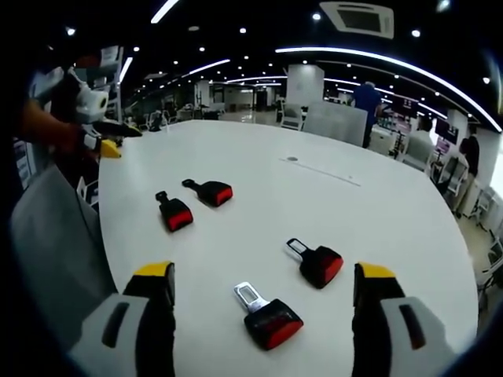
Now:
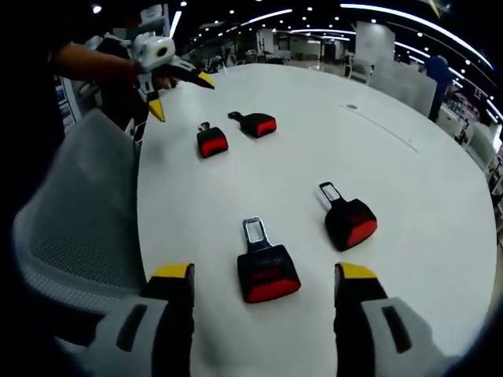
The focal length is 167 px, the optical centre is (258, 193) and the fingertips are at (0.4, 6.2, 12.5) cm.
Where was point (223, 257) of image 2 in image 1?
[230, 323]
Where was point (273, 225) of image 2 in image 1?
[260, 285]
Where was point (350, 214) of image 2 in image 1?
[319, 259]
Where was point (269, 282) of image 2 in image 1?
[279, 328]
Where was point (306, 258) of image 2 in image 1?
[296, 303]
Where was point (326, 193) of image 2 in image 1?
[294, 248]
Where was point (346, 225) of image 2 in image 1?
[319, 269]
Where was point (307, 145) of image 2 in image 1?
[263, 207]
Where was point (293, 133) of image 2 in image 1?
[247, 195]
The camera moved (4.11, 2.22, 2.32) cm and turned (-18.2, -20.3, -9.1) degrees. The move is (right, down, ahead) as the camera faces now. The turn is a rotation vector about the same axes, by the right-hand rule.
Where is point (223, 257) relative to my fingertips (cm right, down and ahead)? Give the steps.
In image 1: (230, 323)
Lens distortion: too large to triangulate
Depth: about 16.1 cm
Right of the camera: about -3.6 cm
Down from the camera: about 6.7 cm
Offset = (right, down, depth) - fingertips = (-3.6, 6.7, 16.1) - (0.4, 6.2, 12.5) = (-4.0, 0.5, 3.6) cm
Between the fingers? no
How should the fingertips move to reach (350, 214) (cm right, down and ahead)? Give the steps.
In image 1: (319, 259)
Lens distortion: too large to triangulate
Depth: about 14.8 cm
Right of the camera: about 9.2 cm
Down from the camera: about 2.2 cm
Offset = (right, down, depth) - fingertips = (9.2, 2.2, 14.8) - (0.4, 6.2, 12.5) = (8.8, -4.0, 2.3) cm
Between the fingers? no
